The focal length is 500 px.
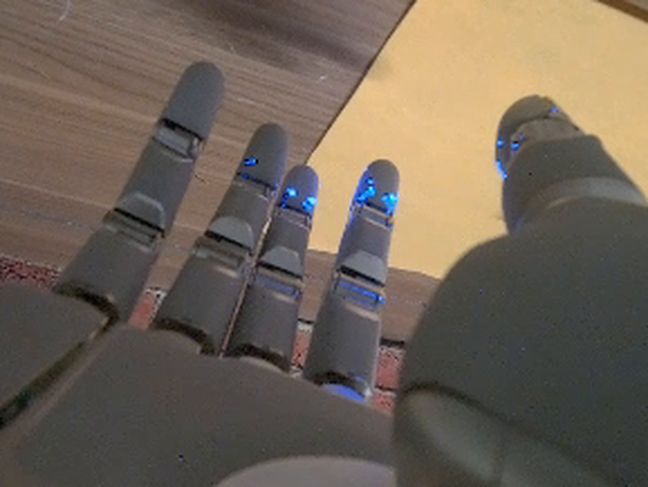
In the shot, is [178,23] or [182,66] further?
[182,66]

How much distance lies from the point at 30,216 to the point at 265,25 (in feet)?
1.337

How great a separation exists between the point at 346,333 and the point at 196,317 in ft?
0.126

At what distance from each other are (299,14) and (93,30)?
3.69 inches

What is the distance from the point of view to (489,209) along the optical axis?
317mm

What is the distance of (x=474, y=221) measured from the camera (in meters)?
0.337

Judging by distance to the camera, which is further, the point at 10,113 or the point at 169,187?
the point at 10,113

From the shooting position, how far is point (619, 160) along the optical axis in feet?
0.810

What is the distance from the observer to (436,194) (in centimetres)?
31.1

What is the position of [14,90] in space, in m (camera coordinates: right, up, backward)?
(-0.172, 0.078, -0.268)

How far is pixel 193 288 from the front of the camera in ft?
0.377

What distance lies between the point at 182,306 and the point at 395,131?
6.59 inches

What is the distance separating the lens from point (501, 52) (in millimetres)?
191

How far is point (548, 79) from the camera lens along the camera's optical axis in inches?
7.92

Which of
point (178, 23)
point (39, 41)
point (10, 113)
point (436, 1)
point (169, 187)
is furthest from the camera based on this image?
point (10, 113)

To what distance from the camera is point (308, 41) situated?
7.84 inches

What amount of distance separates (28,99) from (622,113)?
30.0 cm

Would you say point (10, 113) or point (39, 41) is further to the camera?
point (10, 113)

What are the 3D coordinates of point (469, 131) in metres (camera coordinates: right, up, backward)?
(0.069, 0.049, -0.241)

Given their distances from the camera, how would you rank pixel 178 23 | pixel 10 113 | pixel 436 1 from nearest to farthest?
pixel 436 1
pixel 178 23
pixel 10 113

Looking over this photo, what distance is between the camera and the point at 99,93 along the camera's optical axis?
10.14 inches

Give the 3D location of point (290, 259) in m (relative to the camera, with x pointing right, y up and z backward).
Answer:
(-0.010, -0.004, -0.139)

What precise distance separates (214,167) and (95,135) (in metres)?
0.075
